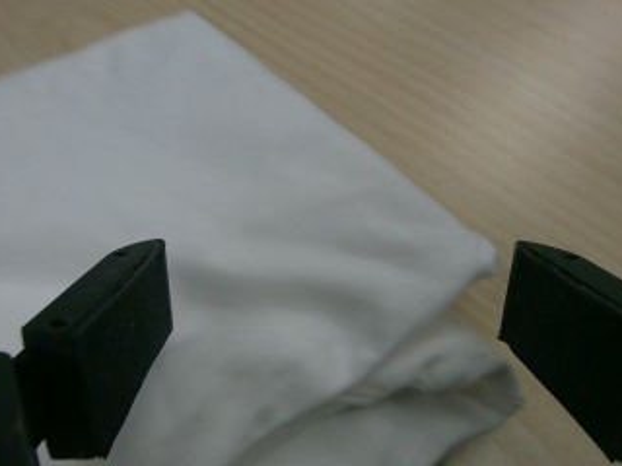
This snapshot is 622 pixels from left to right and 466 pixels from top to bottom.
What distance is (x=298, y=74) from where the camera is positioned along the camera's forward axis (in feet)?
0.594

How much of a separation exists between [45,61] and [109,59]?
26 millimetres

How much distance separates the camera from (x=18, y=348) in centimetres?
11.1

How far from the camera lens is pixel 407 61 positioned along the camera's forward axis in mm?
194

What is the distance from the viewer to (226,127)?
16.0 centimetres

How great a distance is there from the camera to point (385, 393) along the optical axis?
11.7cm

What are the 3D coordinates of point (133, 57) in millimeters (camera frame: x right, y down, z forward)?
(-75, -74, 175)

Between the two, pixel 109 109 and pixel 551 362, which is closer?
pixel 551 362

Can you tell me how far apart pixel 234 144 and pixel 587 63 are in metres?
0.178

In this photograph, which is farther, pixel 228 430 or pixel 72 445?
pixel 228 430

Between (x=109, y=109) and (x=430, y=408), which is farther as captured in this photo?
(x=109, y=109)

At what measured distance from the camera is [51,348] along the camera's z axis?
5.9 centimetres

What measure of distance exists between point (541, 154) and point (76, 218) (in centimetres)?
17.4

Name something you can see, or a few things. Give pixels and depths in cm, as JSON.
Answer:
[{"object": "cloth", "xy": [207, 241], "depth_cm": 13.3}]

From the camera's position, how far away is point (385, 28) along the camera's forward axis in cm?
20.6

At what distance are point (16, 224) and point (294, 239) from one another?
0.088m

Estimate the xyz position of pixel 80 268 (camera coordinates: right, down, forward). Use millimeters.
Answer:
(-69, 11, 125)

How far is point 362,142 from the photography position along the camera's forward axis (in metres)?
0.163
